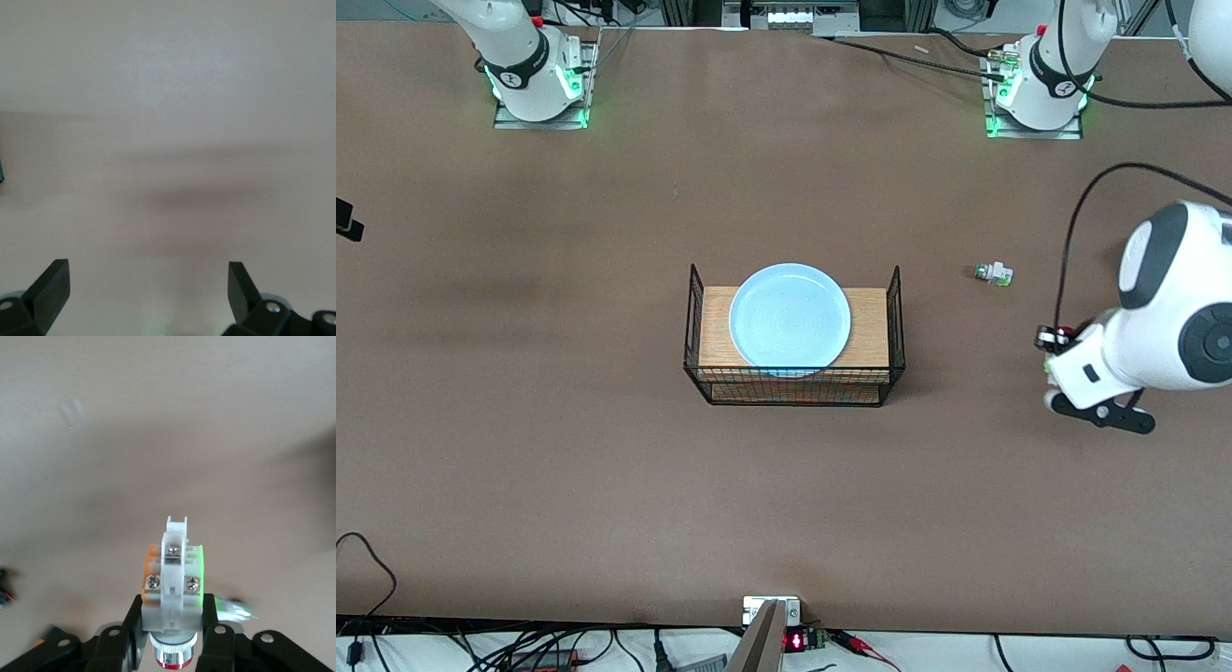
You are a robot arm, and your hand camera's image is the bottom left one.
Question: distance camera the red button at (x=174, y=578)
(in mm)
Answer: 128 mm

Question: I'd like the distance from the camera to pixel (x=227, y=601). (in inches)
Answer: 16.4 in

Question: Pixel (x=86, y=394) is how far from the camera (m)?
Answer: 0.322 m

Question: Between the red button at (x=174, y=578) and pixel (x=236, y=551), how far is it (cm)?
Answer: 28.3 cm

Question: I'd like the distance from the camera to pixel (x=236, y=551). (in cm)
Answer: 39.2 cm

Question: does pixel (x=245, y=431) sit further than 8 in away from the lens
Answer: yes

